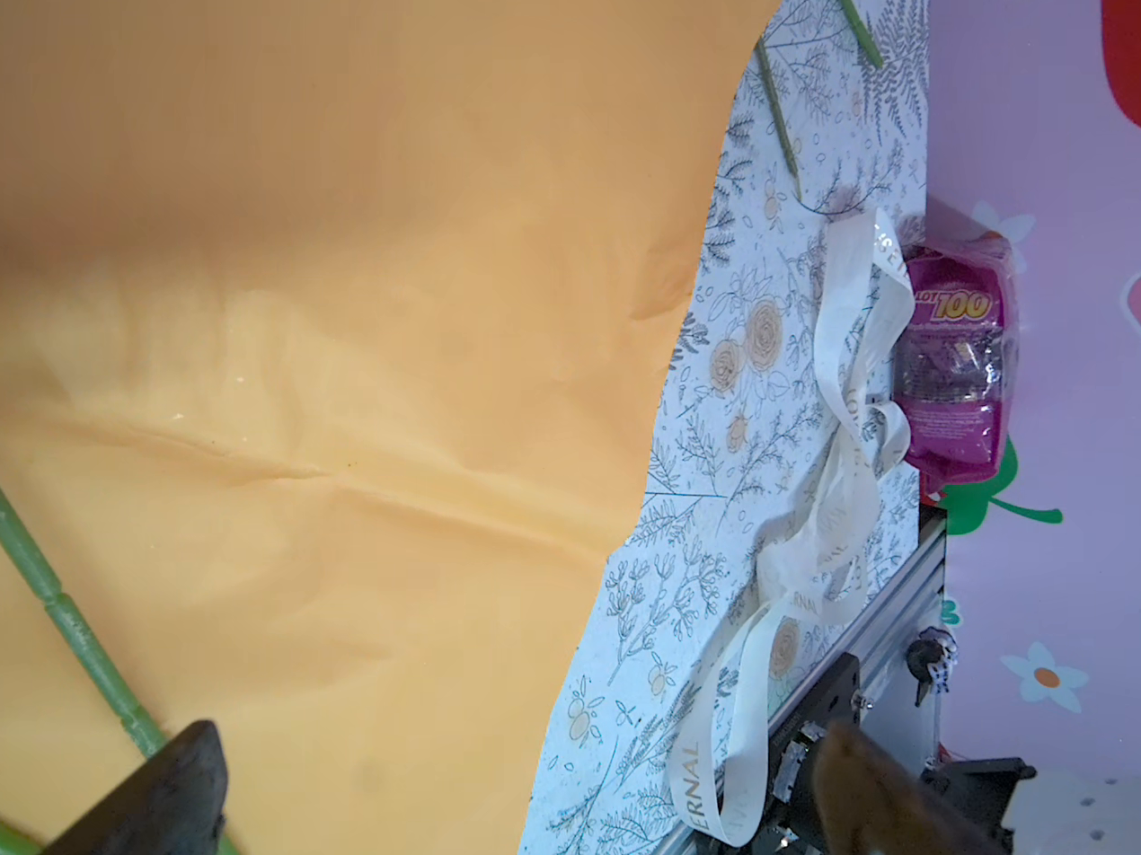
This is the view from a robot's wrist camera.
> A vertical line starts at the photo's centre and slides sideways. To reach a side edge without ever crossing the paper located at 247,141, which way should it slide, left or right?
right
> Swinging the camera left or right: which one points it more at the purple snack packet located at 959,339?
right
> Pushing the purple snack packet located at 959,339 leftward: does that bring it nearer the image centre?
yes
